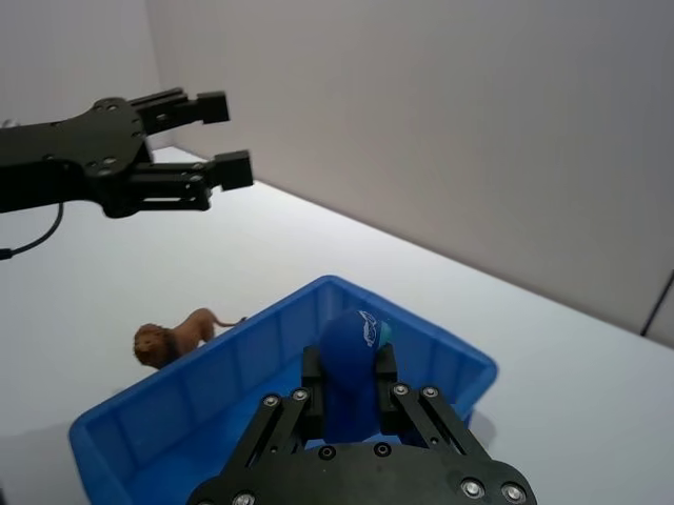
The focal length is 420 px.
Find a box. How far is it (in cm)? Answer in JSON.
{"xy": [237, 352], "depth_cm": 33.8}
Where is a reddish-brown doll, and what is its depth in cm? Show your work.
Location: (180, 335)
Opposite edges: (135, 356), (212, 312)
Span in the image = sqrt((212 - 135)^2 + (356 - 312)^2) = 89 px
Actual span: about 8.0 cm
Depth = focal length * actual span / span in the image = 420 * 8.0 / 89 = 37.8 cm
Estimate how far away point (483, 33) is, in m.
0.43
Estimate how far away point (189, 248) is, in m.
0.58
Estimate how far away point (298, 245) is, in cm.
59.1
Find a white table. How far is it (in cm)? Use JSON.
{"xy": [275, 237], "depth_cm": 61.0}
